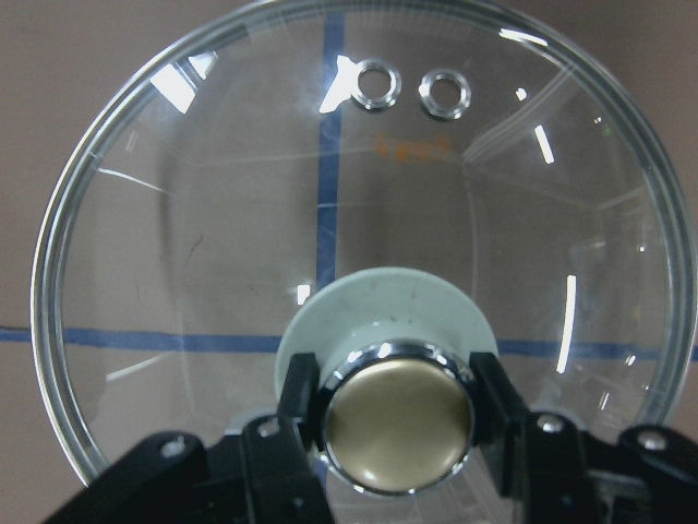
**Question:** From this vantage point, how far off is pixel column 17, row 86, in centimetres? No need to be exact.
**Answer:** 24cm

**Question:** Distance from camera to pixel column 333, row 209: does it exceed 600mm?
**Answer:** Nope

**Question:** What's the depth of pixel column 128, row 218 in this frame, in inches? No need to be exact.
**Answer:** 10in

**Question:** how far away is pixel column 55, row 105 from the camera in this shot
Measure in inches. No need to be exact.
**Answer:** 9in

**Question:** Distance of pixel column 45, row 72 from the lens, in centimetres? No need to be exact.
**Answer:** 24cm

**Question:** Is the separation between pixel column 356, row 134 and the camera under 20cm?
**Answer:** Nope

